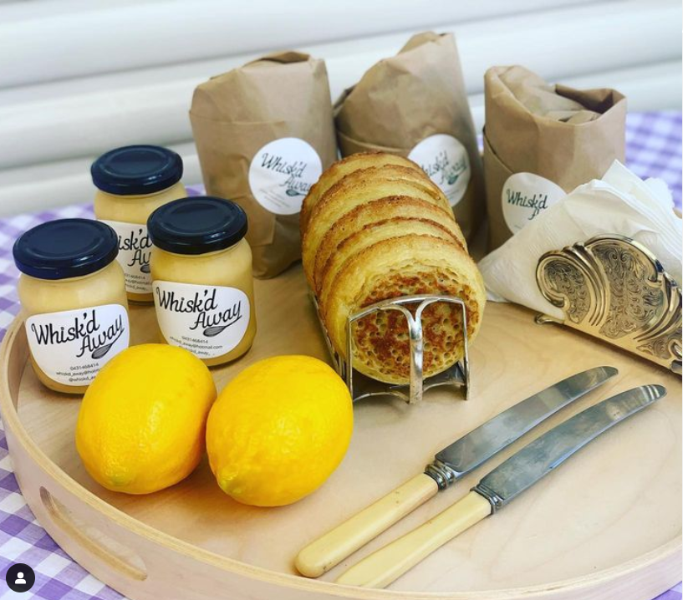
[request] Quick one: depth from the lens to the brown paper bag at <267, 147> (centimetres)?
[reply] It's about 83.0 centimetres away.
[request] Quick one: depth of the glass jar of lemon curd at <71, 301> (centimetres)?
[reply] It's about 70.2 centimetres away.
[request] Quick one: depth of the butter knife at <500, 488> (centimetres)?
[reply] It's about 65.9 centimetres away.
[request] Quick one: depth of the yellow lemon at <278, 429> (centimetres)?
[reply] It's about 62.6 centimetres away.
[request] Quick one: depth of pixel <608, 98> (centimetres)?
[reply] It's about 81.9 centimetres away.
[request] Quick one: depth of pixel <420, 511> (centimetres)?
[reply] It's about 66.1 centimetres away.
